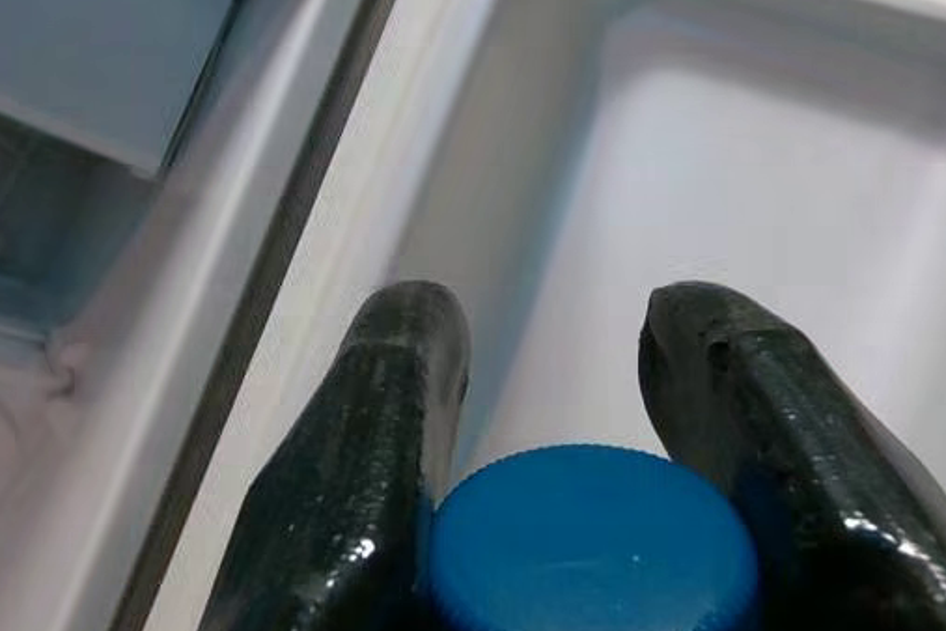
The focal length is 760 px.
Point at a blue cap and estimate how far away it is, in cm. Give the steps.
Location: (594, 570)
Opposite edges: (430, 574), (758, 574)
Span in pixels = 758 − 430 = 328 px
True span ≈ 2.6 cm
Distance = focal length × true span ÷ span in pixels = 760 × 2.6 ÷ 328 = 6.0 cm
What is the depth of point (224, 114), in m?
0.307
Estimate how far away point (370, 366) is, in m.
0.070
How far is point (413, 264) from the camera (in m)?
0.184
